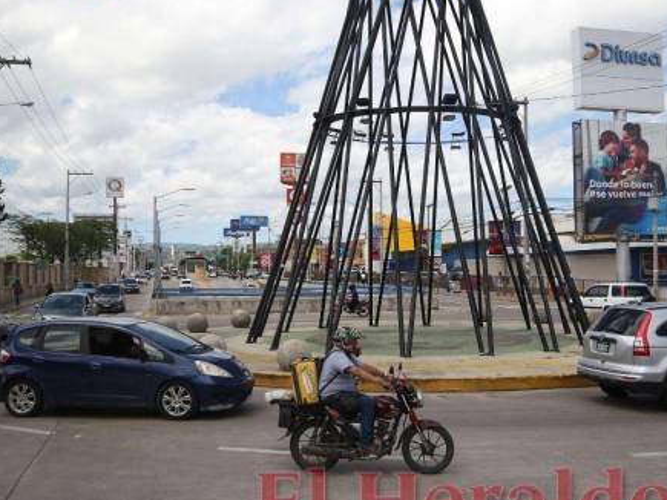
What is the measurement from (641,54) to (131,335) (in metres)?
44.7

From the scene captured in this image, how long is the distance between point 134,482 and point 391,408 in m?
2.49

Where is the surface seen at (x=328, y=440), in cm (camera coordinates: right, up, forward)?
(-4, -181, 806)

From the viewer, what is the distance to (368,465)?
8544 millimetres

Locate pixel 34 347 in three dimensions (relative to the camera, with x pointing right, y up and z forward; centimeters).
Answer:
(-412, -134, 1188)

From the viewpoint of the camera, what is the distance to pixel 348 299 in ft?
111

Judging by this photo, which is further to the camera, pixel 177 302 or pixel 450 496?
pixel 177 302

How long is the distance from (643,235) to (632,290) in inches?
654

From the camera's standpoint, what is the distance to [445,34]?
17.9m

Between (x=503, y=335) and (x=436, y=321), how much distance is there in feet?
24.5

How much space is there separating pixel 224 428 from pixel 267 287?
8773mm

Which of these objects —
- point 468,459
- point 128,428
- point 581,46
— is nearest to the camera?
point 468,459

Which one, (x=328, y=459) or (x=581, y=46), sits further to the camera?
(x=581, y=46)

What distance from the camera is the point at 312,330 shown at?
22779 mm

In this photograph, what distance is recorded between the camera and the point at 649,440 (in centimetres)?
965

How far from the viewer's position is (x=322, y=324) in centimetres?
2366

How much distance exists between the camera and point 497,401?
12814 millimetres

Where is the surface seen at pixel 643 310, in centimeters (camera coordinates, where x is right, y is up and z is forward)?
(440, -86, 1200)

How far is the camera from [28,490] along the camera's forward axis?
774cm

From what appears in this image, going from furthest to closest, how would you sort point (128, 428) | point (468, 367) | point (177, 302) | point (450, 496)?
1. point (177, 302)
2. point (468, 367)
3. point (128, 428)
4. point (450, 496)

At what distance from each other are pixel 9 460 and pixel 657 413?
8224 mm

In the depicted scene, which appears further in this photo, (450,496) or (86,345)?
(86,345)

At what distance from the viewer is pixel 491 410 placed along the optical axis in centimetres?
1195
